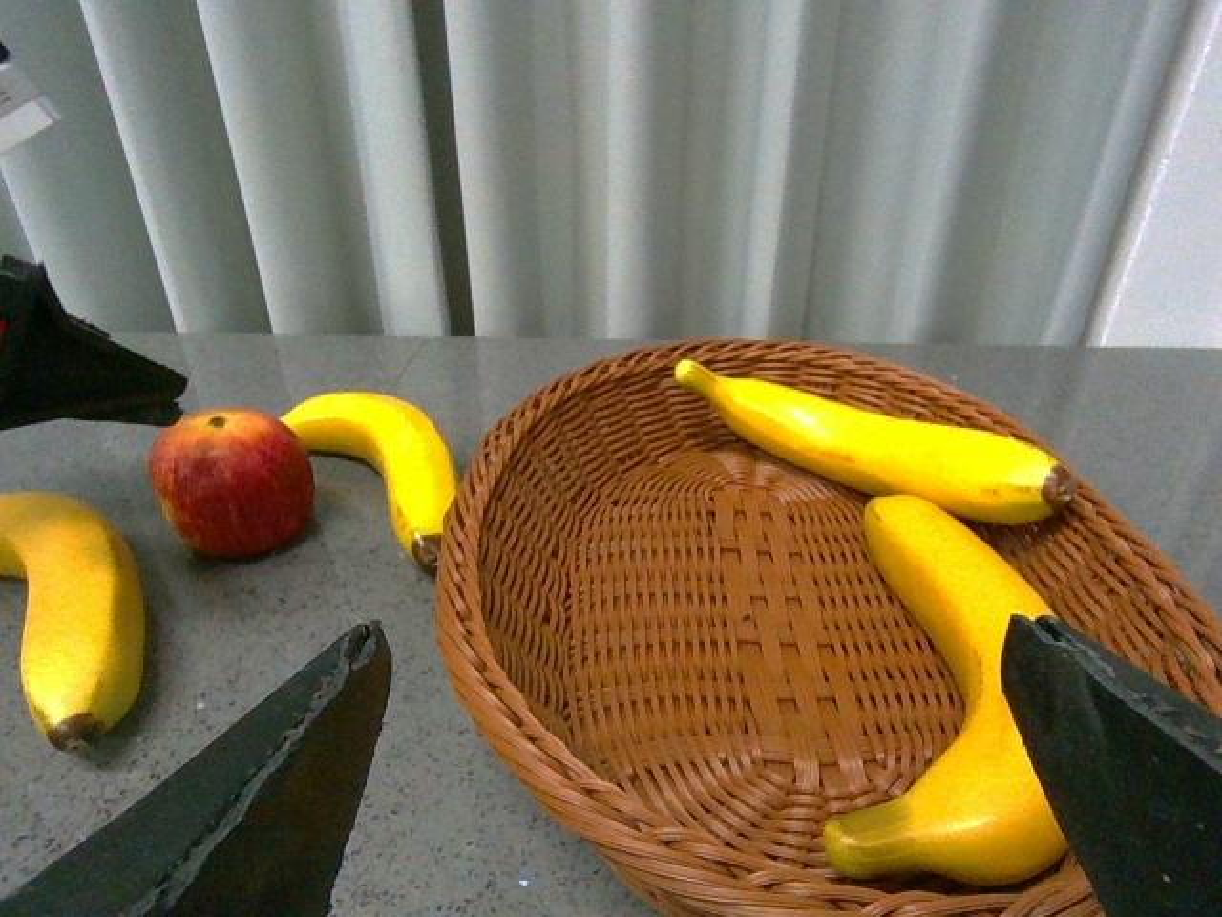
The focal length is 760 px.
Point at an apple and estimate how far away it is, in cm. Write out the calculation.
Location: (231, 476)
Endpoints: (217, 410), (248, 555)
Apparent span = √((248 − 217)² + (555 − 410)²) = 148 px
Actual span ≈ 7.2 cm
Depth = focal length × actual span ÷ apparent span = 760 × 7.2 ÷ 148 = 37.0 cm
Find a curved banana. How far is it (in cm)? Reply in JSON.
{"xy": [974, 822], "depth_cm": 19.9}
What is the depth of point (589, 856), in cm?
23.9
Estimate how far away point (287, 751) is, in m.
0.074
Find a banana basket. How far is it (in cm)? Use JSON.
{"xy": [680, 648], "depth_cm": 30.4}
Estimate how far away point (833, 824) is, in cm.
21.0
